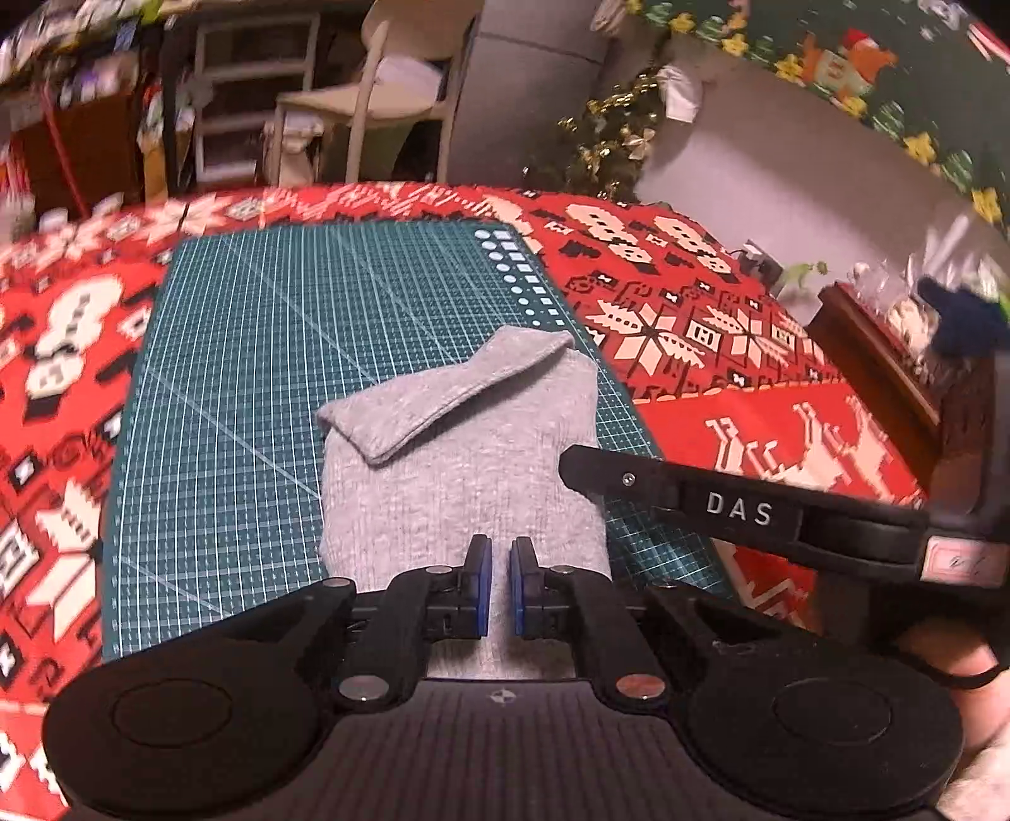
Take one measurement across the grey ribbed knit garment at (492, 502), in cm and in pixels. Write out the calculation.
Physical span ≈ 10.5 cm
Endpoints: (324, 505), (592, 501)
Span in pixels = sqrt((592 - 324)^2 + (505 - 501)^2) = 268 px
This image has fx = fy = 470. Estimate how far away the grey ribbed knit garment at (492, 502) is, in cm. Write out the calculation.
Distance = focal length * physical span / span in pixels = 470 * 10.5 / 268 = 18.4 cm
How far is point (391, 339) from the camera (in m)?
0.274
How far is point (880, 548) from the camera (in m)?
0.085
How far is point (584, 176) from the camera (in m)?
1.371
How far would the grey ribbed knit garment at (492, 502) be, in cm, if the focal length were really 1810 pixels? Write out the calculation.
Distance = focal length * physical span / span in pixels = 1810 * 10.5 / 268 = 70.9 cm
